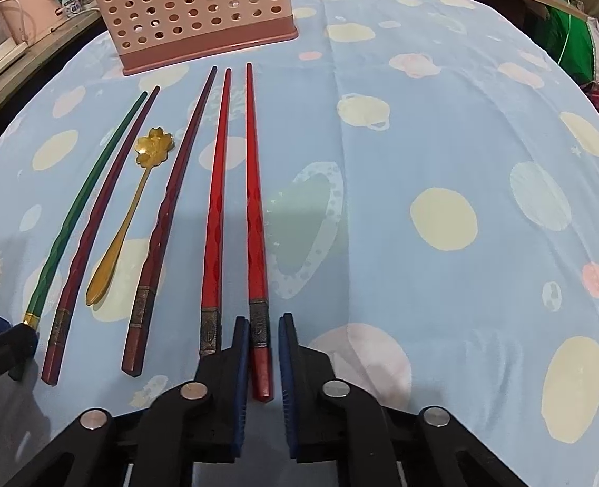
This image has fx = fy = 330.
Report the depth value at the spot at [358, 307].
I'd say 0.126 meters.
Please tell me the depth of the spot at [359, 13] as seen from the camera.
Somewhere near 0.298 meters.
Guess how far the round table at [473, 129] is from the lens.
The round table at [473, 129] sits about 0.174 meters away.
How far back from the lens is the spot at [203, 17]?
0.237 meters, roughly.
How much distance separates the camera from the spot at [66, 442]?
I'd say 0.046 meters.
ok so the spot at [38, 41] and the spot at [425, 302], which one is further away from the camera in this shot
The spot at [38, 41], by depth.
Measure how far the spot at [66, 442] and the spot at [425, 302] are from each other.
That's roughly 0.127 meters.
Please report the distance between the lens and the spot at [391, 354].
Close to 0.115 meters.
